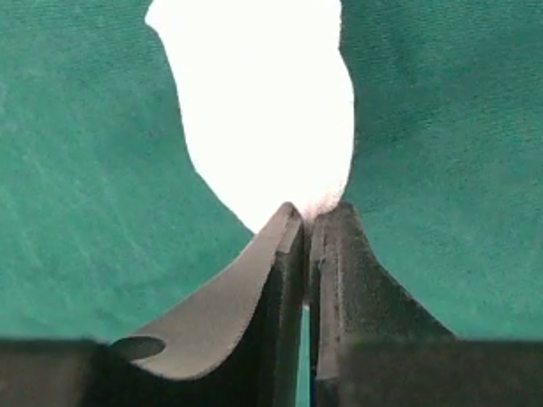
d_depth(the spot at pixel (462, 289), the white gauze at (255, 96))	5 cm.
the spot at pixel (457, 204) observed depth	18 cm.
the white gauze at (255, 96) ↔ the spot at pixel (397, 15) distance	4 cm.
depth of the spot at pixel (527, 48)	15 cm.
